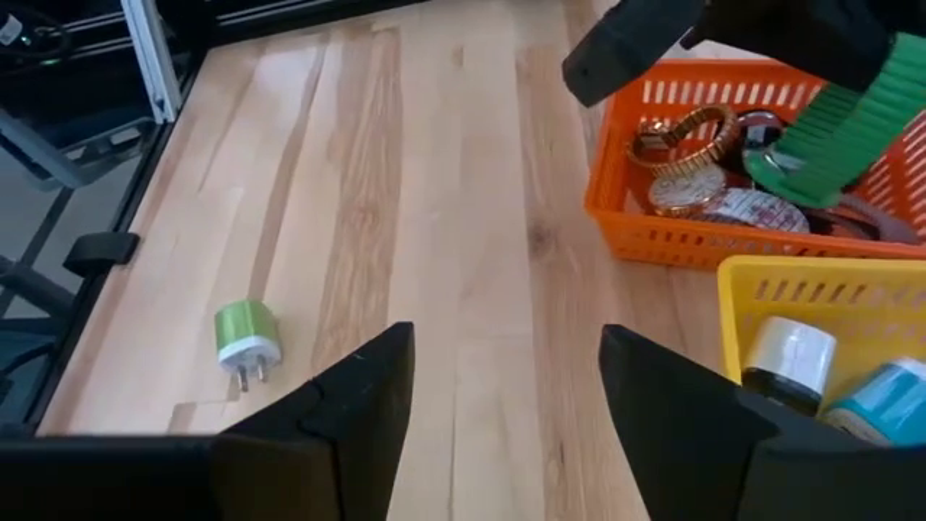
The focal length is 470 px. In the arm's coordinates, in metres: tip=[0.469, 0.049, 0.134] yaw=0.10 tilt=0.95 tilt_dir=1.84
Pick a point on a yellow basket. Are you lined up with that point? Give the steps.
Yellow basket: pixel (854, 297)
Where the gripper would land if lowered straight down: (550, 457)
Gap right in the picture: about 0.136 m
Gap up in the picture: about 0.053 m
Picture right, in the arm's axes = (cos(yaw), sin(yaw)) = (cos(0.10), sin(0.10)) = (0.995, 0.100)
Picture up, in the arm's axes = (-sin(yaw), cos(yaw)) = (-0.100, 0.995)
Move = gap right * picture right + gap up * picture up = 0.136 * (0.995, 0.100) + 0.053 * (-0.100, 0.995) = (0.130, 0.066) m
New position = tip + move = (0.469, 0.049) + (0.130, 0.066) = (0.599, 0.115) m
Length of the move = sqrt(0.130^2 + 0.066^2) = 0.146 m
Lined up (within 0.02 m)? 0.146 >= 0.02, so no
